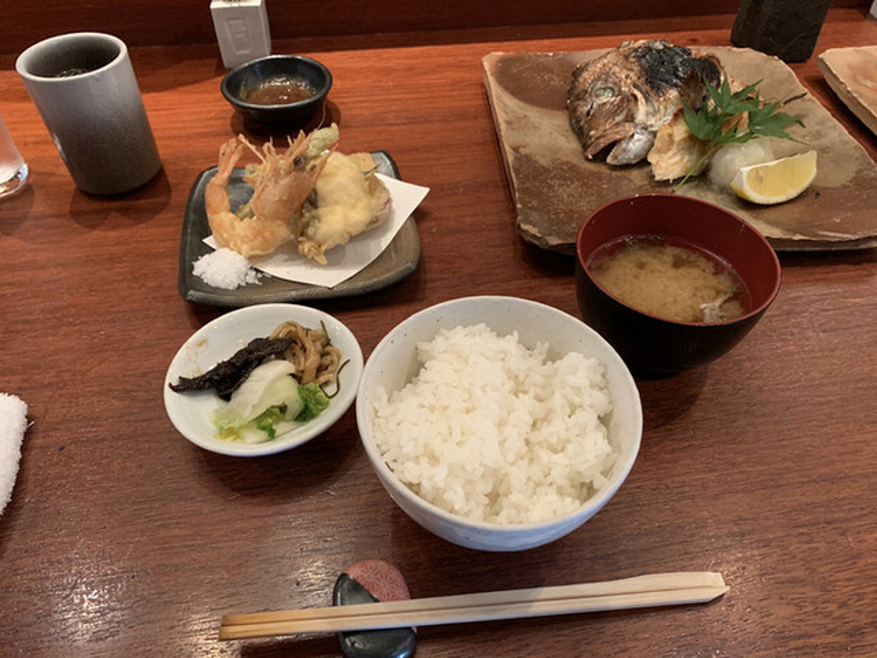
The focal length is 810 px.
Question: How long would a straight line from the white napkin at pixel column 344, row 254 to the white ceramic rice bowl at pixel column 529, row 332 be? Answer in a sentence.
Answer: The straight-line distance between the white napkin at pixel column 344, row 254 and the white ceramic rice bowl at pixel column 529, row 332 is 154 mm.

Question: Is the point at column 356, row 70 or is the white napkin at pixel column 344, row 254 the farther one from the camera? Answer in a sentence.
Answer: Between the point at column 356, row 70 and the white napkin at pixel column 344, row 254, the greater distance from the camera belongs to the point at column 356, row 70.

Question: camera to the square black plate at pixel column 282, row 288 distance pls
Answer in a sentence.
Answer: Seen from the camera, the square black plate at pixel column 282, row 288 lies at a depth of 470 mm.

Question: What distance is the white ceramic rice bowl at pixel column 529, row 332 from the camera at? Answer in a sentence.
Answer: From where the picture was taken, the white ceramic rice bowl at pixel column 529, row 332 is about 389 mm away.

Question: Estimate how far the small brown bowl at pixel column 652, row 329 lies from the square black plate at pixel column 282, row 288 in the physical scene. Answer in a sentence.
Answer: The real-world distance between the square black plate at pixel column 282, row 288 and the small brown bowl at pixel column 652, row 329 is approximately 213 mm.

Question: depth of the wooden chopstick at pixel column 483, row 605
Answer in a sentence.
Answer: From the lens, the wooden chopstick at pixel column 483, row 605 is about 332 mm away.

